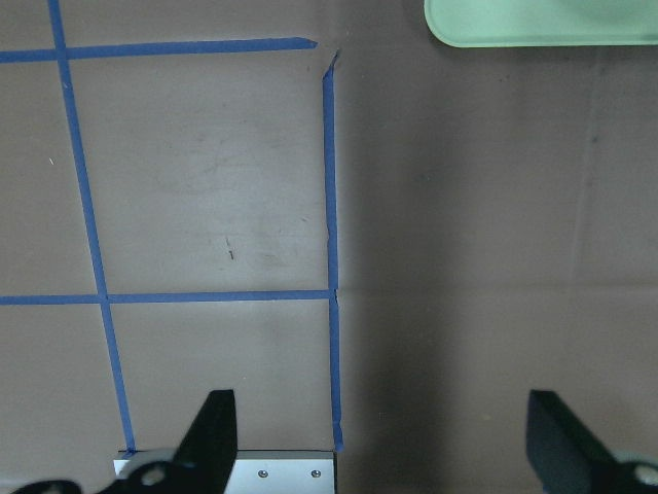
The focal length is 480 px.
Give me the depth of pixel (309,294).
1. 11 in
2. 20 in
3. 6 in
2. 20 in
Give me the depth of pixel (166,314).
1. 20 in
2. 14 in
3. 28 in
4. 40 in
1. 20 in
Give me the depth of pixel (110,251).
1. 39 in
2. 19 in
3. 10 in
4. 5 in
2. 19 in
Give me the depth of pixel (457,450).
1. 35 in
2. 22 in
3. 14 in
2. 22 in
Give me the depth of pixel (15,319).
1. 20 in
2. 10 in
1. 20 in
Give me the depth of pixel (609,126).
1. 73 in
2. 17 in
3. 36 in
4. 9 in
2. 17 in
Could you tell me how far apart pixel (630,109) and pixel (609,126) really are? [inches] No need to be exact.
1 in.
How far off is pixel (630,109) from whoever took this picture?
1. 17 in
2. 9 in
3. 4 in
1. 17 in
